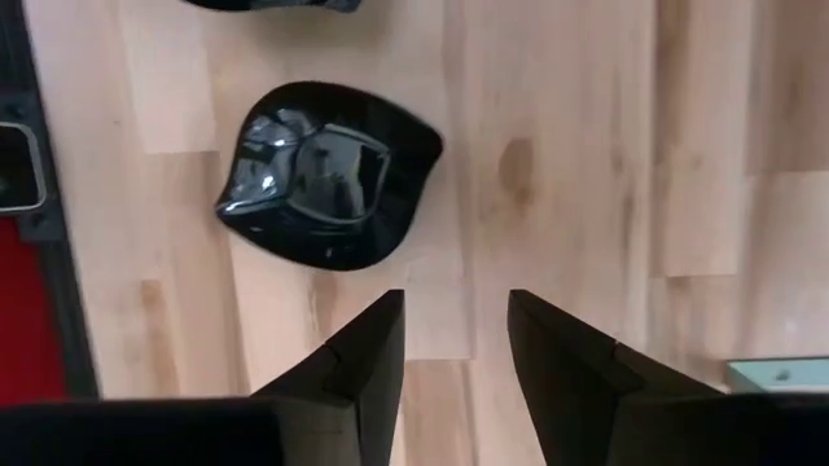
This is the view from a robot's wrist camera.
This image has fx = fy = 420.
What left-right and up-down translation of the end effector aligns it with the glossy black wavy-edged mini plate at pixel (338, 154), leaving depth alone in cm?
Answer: left by 4.8cm, up by 2.3cm
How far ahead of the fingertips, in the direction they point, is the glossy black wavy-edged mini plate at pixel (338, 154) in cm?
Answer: about 9.2cm
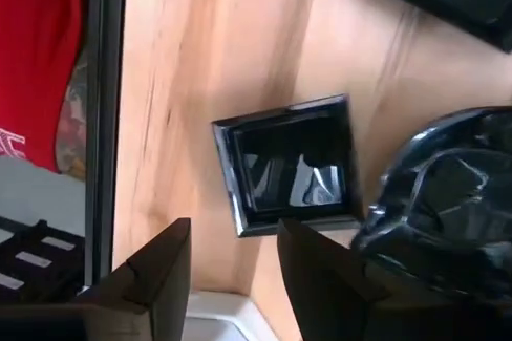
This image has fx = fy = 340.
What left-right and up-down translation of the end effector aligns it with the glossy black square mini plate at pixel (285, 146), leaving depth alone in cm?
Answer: right by 2.9cm, up by 0.9cm
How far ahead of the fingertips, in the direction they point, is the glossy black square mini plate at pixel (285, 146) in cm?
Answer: about 6.7cm
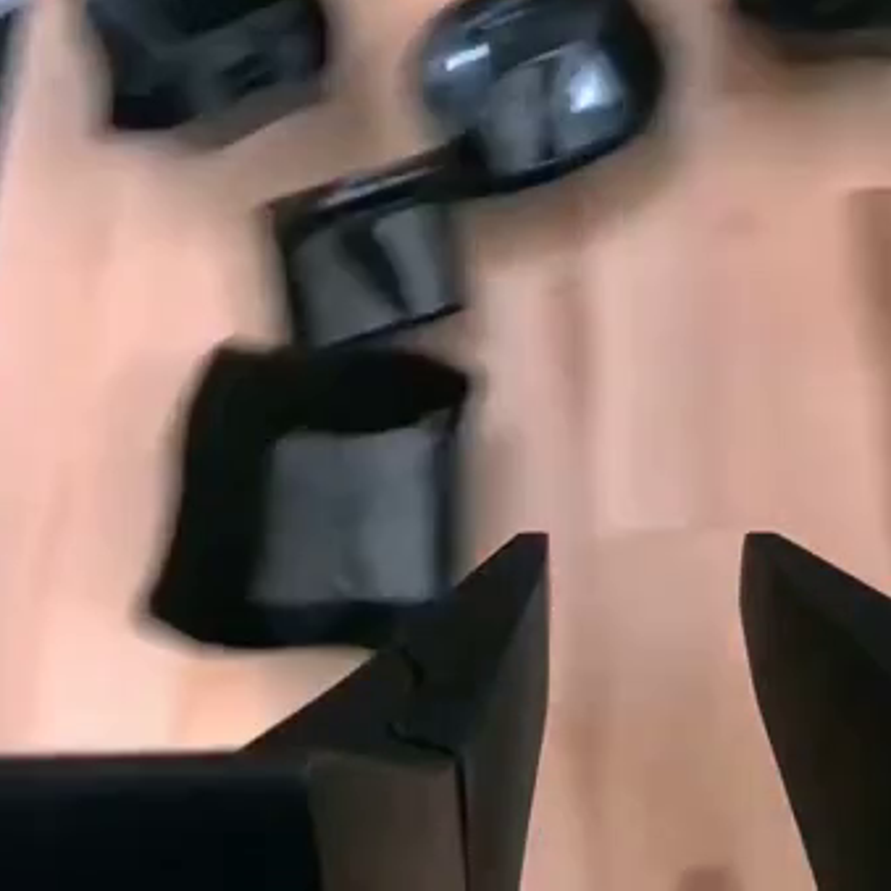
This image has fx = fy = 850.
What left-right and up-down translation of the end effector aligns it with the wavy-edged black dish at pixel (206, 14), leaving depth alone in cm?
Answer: left by 14.8cm, up by 8.6cm
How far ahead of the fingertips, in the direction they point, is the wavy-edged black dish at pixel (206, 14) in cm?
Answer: about 24.8cm
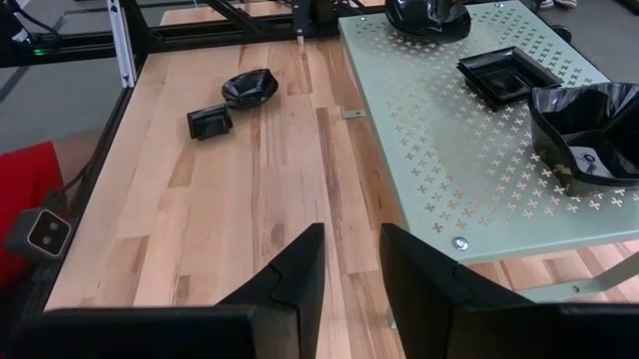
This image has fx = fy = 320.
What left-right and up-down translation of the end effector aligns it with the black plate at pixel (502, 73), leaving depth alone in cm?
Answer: right by 14.8cm, up by 4.4cm
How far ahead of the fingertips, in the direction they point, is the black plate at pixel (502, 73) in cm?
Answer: about 20.8cm
